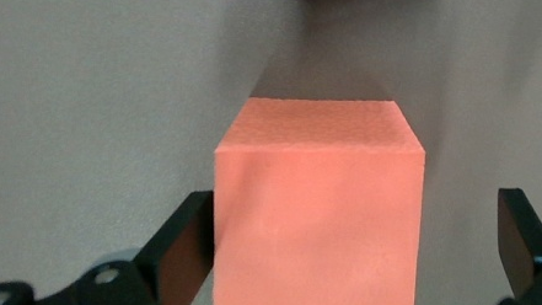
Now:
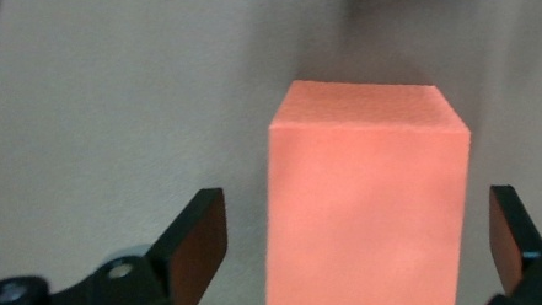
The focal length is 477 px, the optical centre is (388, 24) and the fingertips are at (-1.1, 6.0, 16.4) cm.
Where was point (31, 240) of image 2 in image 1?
out of view
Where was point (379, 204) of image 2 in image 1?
[332, 227]
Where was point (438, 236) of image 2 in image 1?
[394, 258]
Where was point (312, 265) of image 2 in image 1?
[263, 293]
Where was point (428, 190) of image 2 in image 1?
[383, 210]
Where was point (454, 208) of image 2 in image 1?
[409, 229]
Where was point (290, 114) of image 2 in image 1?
[239, 136]
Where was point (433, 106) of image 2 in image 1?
[390, 123]
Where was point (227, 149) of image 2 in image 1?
[179, 170]
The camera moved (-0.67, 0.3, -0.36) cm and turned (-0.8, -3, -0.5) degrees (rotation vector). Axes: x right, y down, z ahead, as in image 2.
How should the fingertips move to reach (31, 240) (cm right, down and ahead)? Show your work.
In image 1: out of view, so can't triangulate
Depth ~ 19.5 cm
Right of the camera ~ -14.8 cm
Down from the camera ~ 8.9 cm
From the fingertips = (right, down, depth) - fingertips = (-14.8, 8.9, 19.5) - (-1.1, 6.0, 16.4) = (-13.7, 2.9, 3.1) cm
Would closing now pinch that exact spot? no
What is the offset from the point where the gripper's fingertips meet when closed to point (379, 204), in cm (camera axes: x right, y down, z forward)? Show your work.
In image 1: (332, 227)
Lens distortion: small
Without the rotation = (332, 227) rotated by (0.8, 3, 0.5) degrees = (356, 218)
Parallax in x = 356 - 379 = -23 px
Pixels from centre = 356 - 388 = -32 px
Depth = (focal length * move right - pixels from centre * move ahead) / parallax = (477 * (-0.67) - (-32) * (-0.36)) / (-23) = (-319.59 - 11.52) / (-23) = -331.11 / (-23) = 14.4 cm
Right of the camera = (x - centre x) * depth / focal length = (379 - 388) * 14.4 / 477 = -0.3 cm
Down from the camera = (y - centre y) * depth / focal length = (204 - 24) * 14.4 / 477 = 5.4 cm
From the fingertips = (right, down, depth) - fingertips = (-0.3, 5.4, 14.4) - (-1.1, 6.0, 16.4) = (0.8, -0.6, -2.0) cm
Would closing now pinch that exact spot? yes
